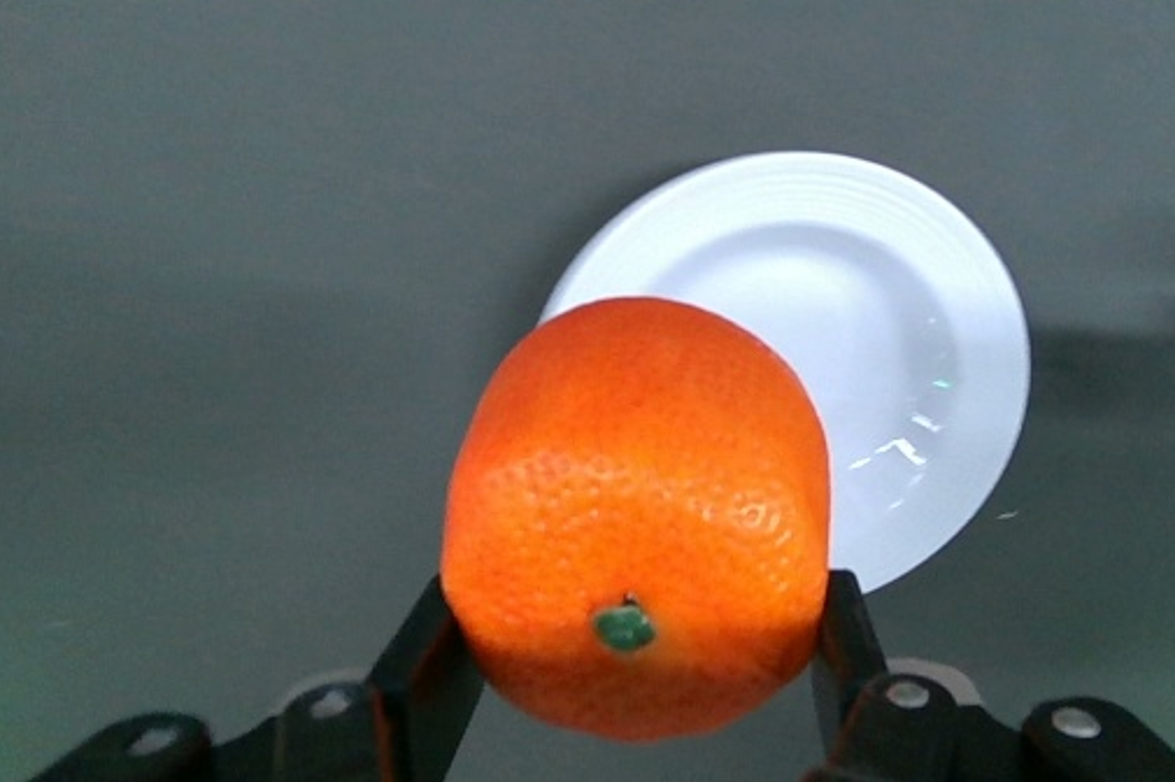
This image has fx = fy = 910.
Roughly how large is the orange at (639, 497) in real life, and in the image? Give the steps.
Real size ≈ 7.4 cm
Edge pixels: (621, 739), (655, 298)
Size in the image = √((655 − 621)² + (739 − 298)²) = 442 px
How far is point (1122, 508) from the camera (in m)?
0.482
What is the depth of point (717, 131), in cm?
39.5
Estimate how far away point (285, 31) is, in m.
0.360
